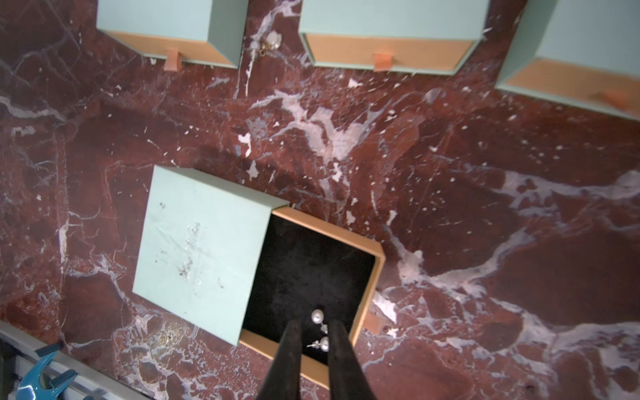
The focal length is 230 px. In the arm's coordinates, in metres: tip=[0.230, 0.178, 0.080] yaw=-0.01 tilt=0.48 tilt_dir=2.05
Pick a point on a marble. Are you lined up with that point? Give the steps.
Marble: at (490, 182)
Spot straight below the gripper: (334, 278)
Gap right in the image: about 0.095 m
Gap up in the image: about 0.061 m
Image right, in the arm's axes = (cos(yaw), sin(yaw)) = (cos(-0.01), sin(-0.01)) = (1.000, -0.010)
Image up, in the arm's axes = (-sin(yaw), cos(yaw)) = (0.010, 1.000)
Move = gap right * image right + gap up * image up = 0.095 * (1.000, -0.010) + 0.061 * (0.010, 1.000) = (0.096, 0.060) m
Goal = tip + move = (0.230, 0.178) + (0.096, 0.060) = (0.326, 0.238) m
Length of the move = sqrt(0.096^2 + 0.060^2) = 0.113 m
Lined up (within 0.02 m)? 0.113 >= 0.02, so no
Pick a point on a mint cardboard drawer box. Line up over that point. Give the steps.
Mint cardboard drawer box: at (198, 28)
Spot straight below the gripper: (334, 278)
Gap right in the image: about -0.082 m
Gap up in the image: about 0.149 m
Image right, in the arm's axes = (cos(yaw), sin(yaw)) = (cos(-0.01), sin(-0.01)) = (1.000, -0.010)
Image up, in the arm's axes = (-sin(yaw), cos(yaw)) = (0.010, 1.000)
Move = gap right * image right + gap up * image up = -0.082 * (1.000, -0.010) + 0.149 * (0.010, 1.000) = (-0.081, 0.150) m
Goal = tip + move = (0.230, 0.178) + (-0.081, 0.150) = (0.149, 0.328) m
Length of the move = sqrt((-0.081)^2 + 0.150^2) = 0.170 m
Lined up before moving (within 0.02 m)? 0.170 >= 0.02, so no
